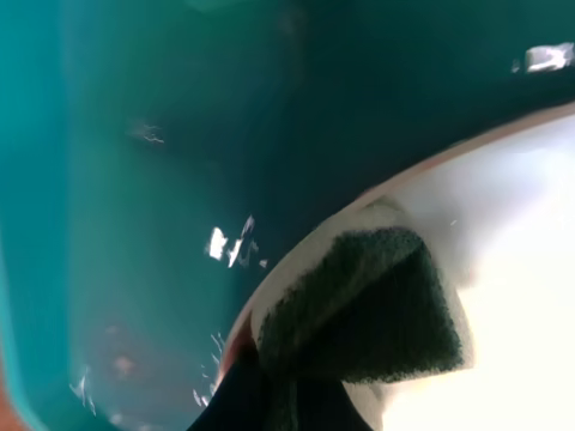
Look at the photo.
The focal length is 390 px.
Prompt: How far does the plate at (566, 263) lie from the point of view of this shot?
(A) 0.38 m
(B) 0.04 m
(C) 0.18 m
(D) 0.09 m
Response: D

Prompt: Estimate depth: the surface at (549, 395).
(A) 0.05 m
(B) 0.04 m
(C) 0.07 m
(D) 0.10 m
Response: D

Prompt: camera to the surface at (12, 412) distance pls
(A) 0.99 m
(B) 0.17 m
(C) 0.30 m
(D) 0.54 m
Response: B

Prompt: Tell me how far into the scene the surface at (231, 242) sits, measured from the camera.
(A) 0.10 m
(B) 0.05 m
Response: A

Prompt: Measure the straight-line distance from the plate at (566, 263) to the surface at (488, 134).
(A) 0.10 m
(B) 0.05 m
(C) 0.03 m
(D) 0.07 m
Response: C

Prompt: Need the farther of the surface at (392, 168) and the surface at (209, 371) from the camera.
(A) the surface at (209, 371)
(B) the surface at (392, 168)
Response: A

Prompt: Now find how far the surface at (549, 395) is from the surface at (231, 242).
(A) 0.09 m
(B) 0.13 m
(C) 0.06 m
(D) 0.04 m
Response: A

